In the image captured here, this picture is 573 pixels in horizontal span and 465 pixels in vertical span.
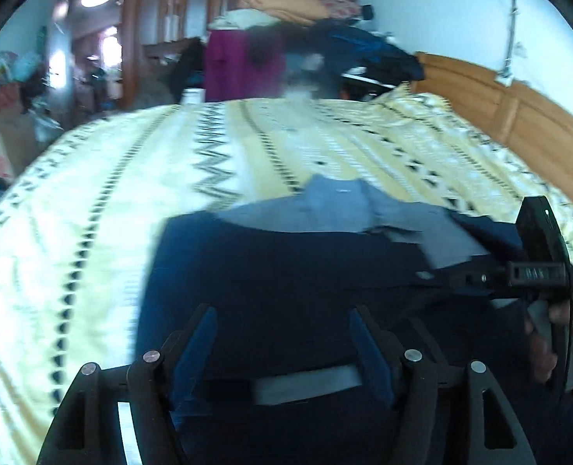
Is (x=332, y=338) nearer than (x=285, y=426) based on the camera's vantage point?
No

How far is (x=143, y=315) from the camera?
186mm

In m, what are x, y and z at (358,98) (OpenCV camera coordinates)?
(0.455, -0.863, 1.339)

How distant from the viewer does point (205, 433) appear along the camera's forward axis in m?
0.12

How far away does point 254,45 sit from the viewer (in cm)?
111.7

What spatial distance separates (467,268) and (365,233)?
0.17 metres

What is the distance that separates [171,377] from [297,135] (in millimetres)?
651

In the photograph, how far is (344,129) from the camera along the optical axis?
2.414ft

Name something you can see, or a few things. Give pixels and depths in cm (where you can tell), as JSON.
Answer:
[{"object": "shirt", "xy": [287, 268], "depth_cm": 24.9}, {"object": "bed", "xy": [93, 229], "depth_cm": 26.7}, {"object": "headboard", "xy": [521, 116]}]

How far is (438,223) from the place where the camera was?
372 mm

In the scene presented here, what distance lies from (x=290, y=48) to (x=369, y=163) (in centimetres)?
125.4

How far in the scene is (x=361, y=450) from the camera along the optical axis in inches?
4.62

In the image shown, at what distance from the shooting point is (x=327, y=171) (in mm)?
478

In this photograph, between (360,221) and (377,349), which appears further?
(360,221)

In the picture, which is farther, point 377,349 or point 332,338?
point 332,338

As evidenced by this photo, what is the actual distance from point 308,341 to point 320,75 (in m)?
1.58

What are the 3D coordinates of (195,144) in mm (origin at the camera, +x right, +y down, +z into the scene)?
(-213, -210, 520)

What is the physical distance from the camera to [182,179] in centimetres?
39.1
